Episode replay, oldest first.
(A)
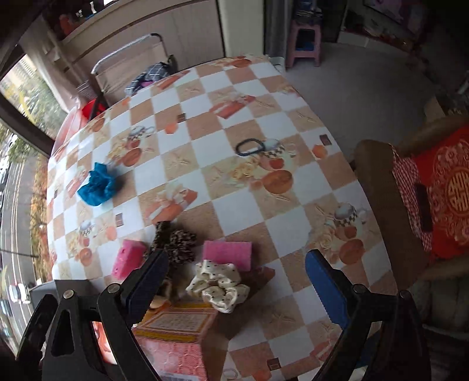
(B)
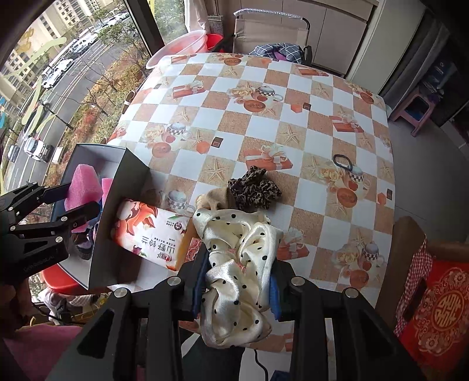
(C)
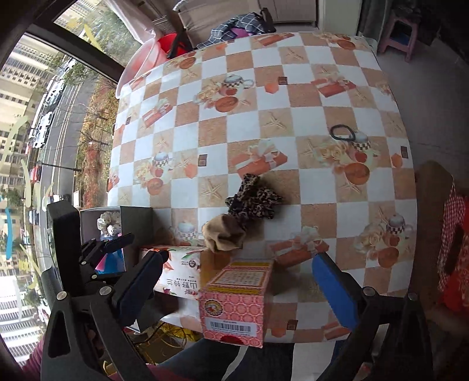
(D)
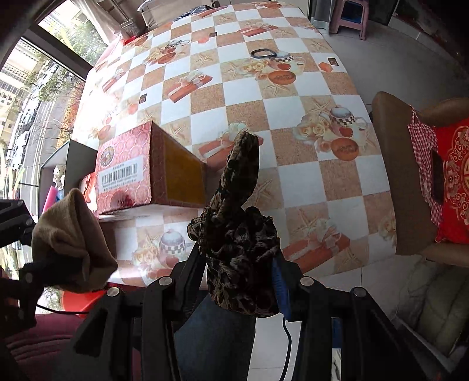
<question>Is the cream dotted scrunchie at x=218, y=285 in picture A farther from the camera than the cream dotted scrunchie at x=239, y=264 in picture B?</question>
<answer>yep</answer>
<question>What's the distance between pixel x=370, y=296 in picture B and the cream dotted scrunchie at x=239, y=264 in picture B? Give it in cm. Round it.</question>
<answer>approximately 37 cm</answer>
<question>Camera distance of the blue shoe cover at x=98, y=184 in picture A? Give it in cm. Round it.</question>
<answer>approximately 28 cm</answer>
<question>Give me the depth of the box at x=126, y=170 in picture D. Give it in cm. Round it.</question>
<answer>approximately 14 cm</answer>
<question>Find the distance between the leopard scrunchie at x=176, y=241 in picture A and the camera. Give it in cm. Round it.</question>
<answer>approximately 25 cm</answer>
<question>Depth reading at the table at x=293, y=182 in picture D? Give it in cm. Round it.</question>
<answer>approximately 26 cm</answer>
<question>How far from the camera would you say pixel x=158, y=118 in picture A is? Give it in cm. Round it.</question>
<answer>approximately 35 cm</answer>
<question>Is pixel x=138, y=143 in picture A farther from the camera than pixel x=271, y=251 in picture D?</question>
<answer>yep</answer>
